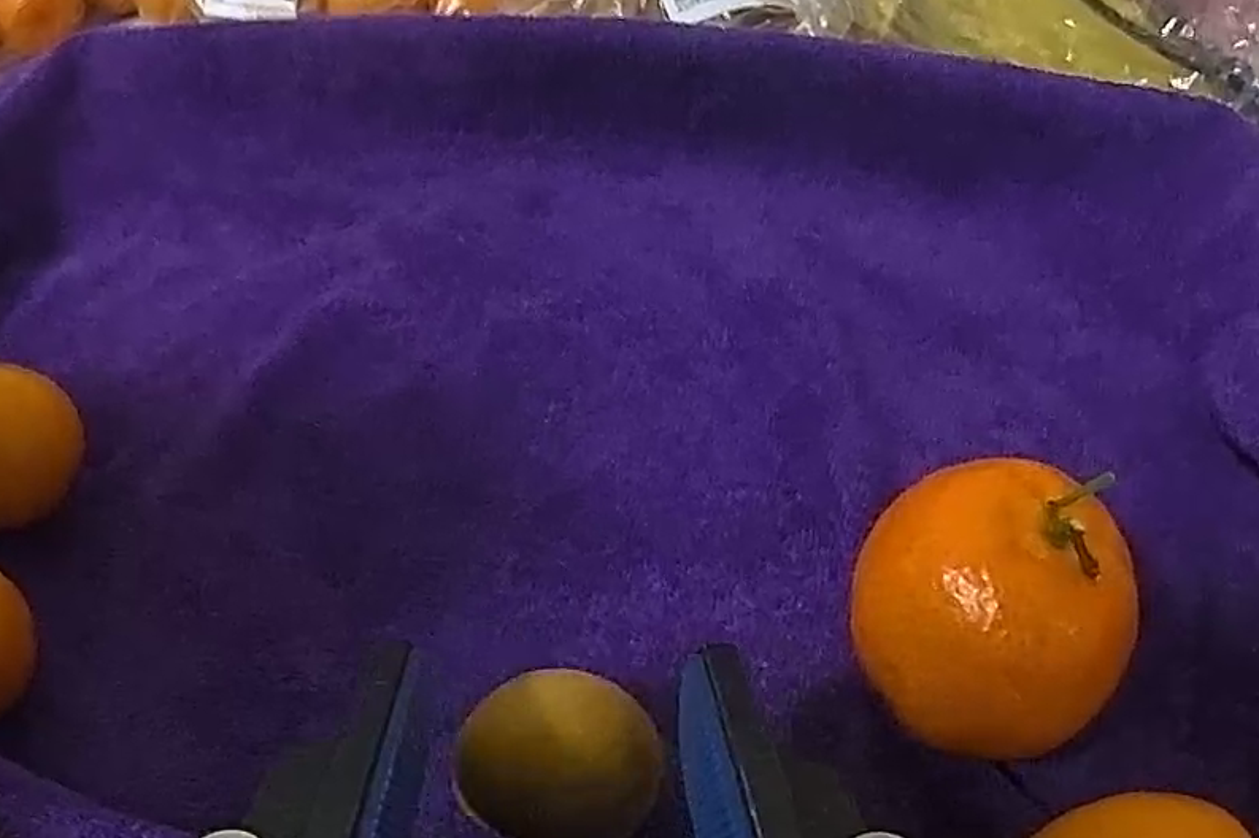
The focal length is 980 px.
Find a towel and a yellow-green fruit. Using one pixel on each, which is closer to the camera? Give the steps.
Towel: pixel (504, 349), depth ≈ 20.0 cm
Yellow-green fruit: pixel (556, 757), depth ≈ 12.2 cm
Comparison: 12.2 < 20.0
Closer: yellow-green fruit
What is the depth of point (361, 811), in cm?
8.0
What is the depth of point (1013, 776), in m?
0.129
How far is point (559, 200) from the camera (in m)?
0.230
